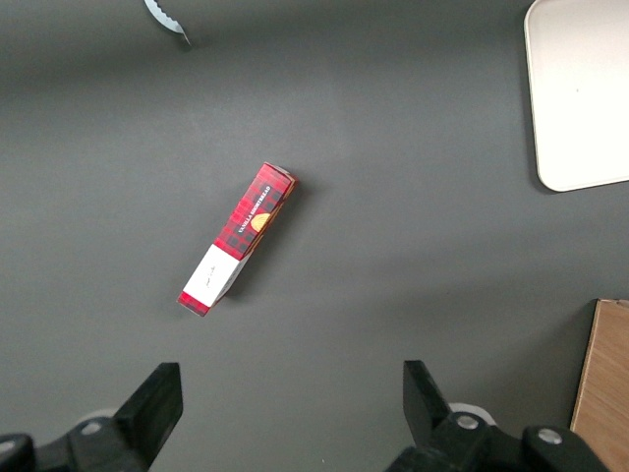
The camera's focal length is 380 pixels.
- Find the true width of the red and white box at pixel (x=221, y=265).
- 4.8 centimetres
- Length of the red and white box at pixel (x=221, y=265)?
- 21.9 centimetres
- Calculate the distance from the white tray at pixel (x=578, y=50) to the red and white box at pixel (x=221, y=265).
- 55.0 centimetres
